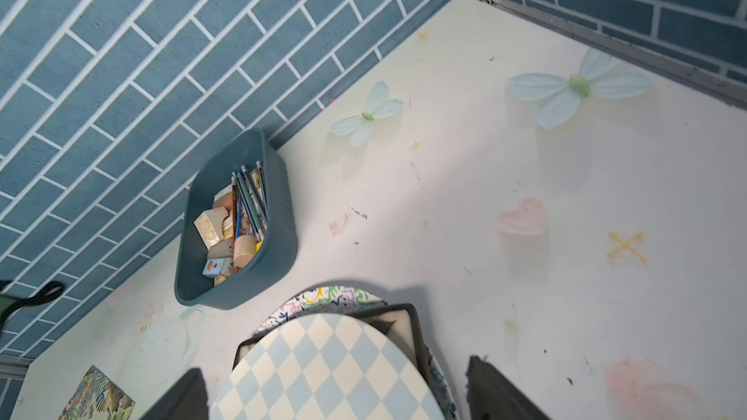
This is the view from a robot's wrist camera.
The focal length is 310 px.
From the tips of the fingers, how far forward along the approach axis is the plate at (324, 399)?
About 0.108 meters

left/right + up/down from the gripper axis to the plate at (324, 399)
Left: 0.007 meters, down: 0.178 meters

